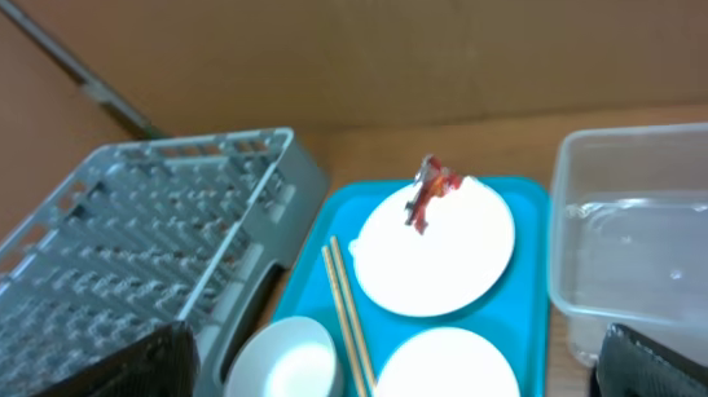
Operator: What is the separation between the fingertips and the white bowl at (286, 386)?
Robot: 40.5 cm
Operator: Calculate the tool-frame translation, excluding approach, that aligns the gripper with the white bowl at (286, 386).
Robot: 11.8 cm to the left / 30.1 cm down
